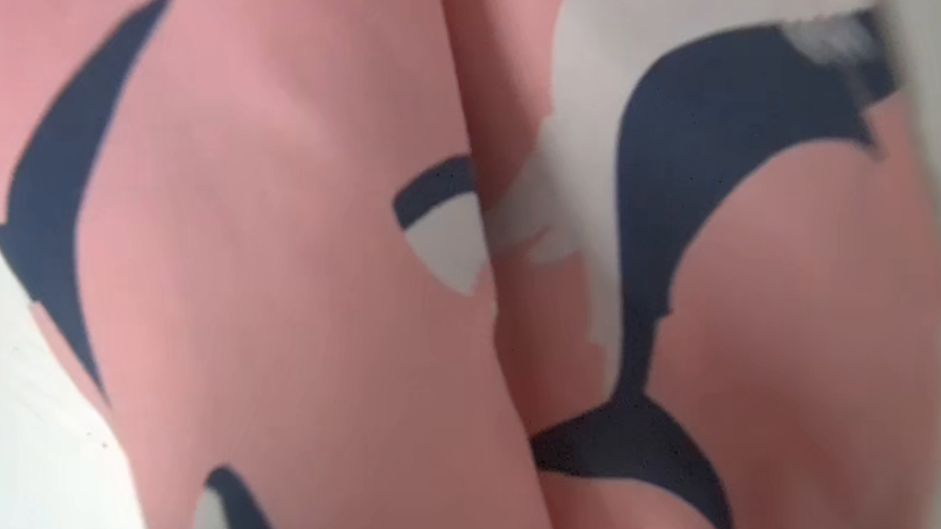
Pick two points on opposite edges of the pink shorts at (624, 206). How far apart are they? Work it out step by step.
Actual size ≈ 14.2 cm
Opposite edges: (104, 411), (906, 96)
Apparent size = √((906 − 104)² + (411 − 96)²) = 862 px
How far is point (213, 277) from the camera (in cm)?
9.6
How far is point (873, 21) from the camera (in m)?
0.12
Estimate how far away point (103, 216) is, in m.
0.10
